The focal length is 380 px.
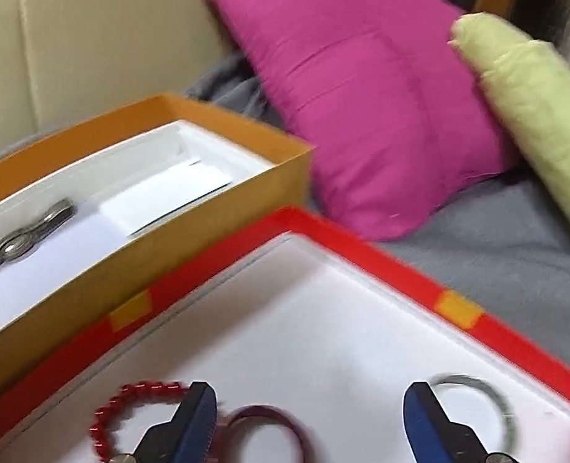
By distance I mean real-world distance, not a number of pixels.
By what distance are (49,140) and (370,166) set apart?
28.2 centimetres

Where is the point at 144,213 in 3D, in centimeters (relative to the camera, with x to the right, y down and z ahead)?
(-11.1, -1.7, 29.0)

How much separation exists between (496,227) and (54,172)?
406mm

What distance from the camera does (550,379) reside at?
0.581 ft

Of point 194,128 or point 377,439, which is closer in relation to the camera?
point 377,439

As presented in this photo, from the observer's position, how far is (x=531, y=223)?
1.158 ft

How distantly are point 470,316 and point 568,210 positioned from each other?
21.7cm

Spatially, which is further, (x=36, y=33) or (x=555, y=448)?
(x=36, y=33)

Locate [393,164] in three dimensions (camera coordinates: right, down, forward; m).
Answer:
(0.089, -0.057, 0.304)

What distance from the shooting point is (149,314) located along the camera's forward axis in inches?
8.19

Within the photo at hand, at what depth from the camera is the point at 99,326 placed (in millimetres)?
181

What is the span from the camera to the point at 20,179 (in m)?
0.276

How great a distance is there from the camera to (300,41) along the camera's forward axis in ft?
1.058

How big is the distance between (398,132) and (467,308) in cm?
16.6

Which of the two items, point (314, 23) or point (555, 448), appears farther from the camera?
point (314, 23)

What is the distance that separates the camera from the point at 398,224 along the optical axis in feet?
1.011

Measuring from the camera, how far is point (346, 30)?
32.5cm

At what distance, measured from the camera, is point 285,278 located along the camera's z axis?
0.826 feet

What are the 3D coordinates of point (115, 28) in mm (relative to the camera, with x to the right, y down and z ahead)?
(-189, -234, 355)

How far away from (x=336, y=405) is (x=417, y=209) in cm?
19.8

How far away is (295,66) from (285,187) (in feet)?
0.425
